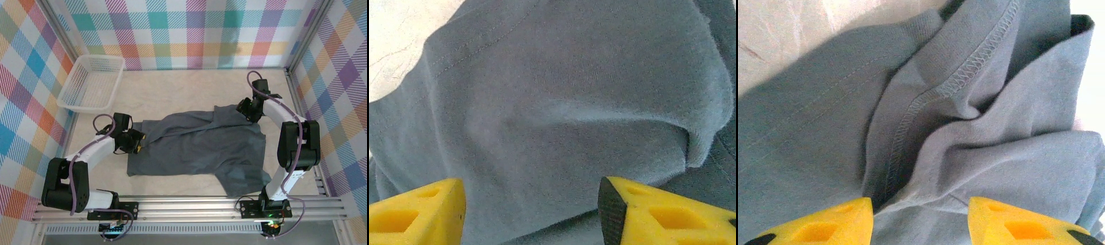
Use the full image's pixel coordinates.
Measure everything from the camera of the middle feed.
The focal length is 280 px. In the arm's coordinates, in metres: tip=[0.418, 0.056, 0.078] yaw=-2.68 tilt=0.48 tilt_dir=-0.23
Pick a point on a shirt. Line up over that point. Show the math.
Shirt: at (588, 58)
Going straight down, the gripper lands at: (564, 148)
Offset right in the picture ≈ 0.012 m
Offset up in the picture ≈ 0.043 m
Picture right, in the arm's axes = (cos(yaw), sin(yaw)) = (cos(-2.68), sin(-2.68)) = (-0.895, -0.445)
Picture up, in the arm's axes = (-sin(yaw), cos(yaw)) = (0.445, -0.895)
Move = offset right × picture right + offset up × picture up = 0.012 × (-0.895, -0.445) + 0.043 × (0.445, -0.895) = (0.008, -0.044) m
Target = tip + move = (0.418, 0.056) + (0.008, -0.044) = (0.426, 0.012) m
Length of the move = √(0.008² + (-0.044)²) = 0.045 m
Lined up already (within 0.02 m)? 0.045 ≥ 0.02, so no
